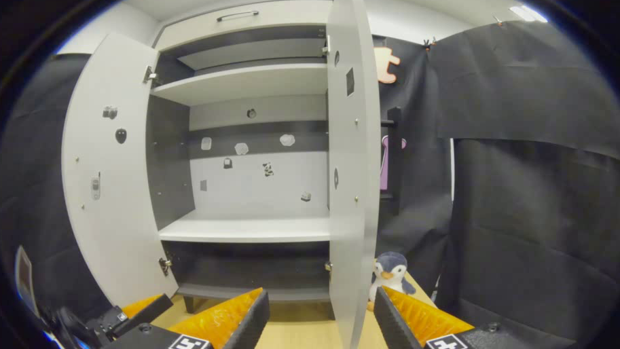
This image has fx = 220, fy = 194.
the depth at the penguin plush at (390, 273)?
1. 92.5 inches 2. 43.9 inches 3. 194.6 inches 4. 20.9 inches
4. 20.9 inches

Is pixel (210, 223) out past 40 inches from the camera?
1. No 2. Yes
1. No

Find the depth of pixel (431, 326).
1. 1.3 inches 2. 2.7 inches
2. 2.7 inches

